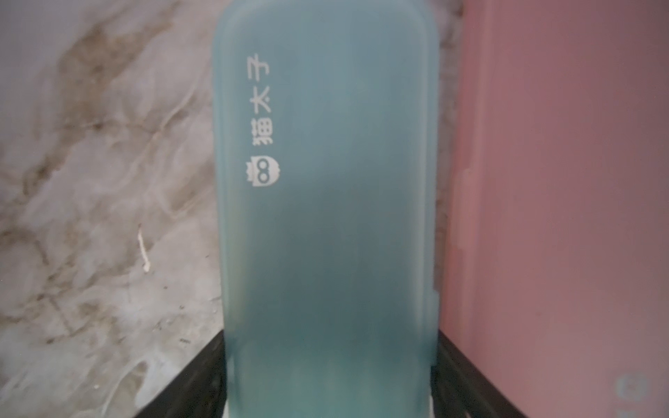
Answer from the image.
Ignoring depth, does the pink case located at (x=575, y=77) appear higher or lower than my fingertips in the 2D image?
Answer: higher
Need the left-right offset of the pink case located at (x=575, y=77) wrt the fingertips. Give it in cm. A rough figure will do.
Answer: 9cm right
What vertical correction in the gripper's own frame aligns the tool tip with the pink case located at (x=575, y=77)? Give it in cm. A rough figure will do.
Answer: 9cm up
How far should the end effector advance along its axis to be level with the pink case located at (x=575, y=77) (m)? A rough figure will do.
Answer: 0.04m
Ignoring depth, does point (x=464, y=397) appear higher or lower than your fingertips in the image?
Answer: lower
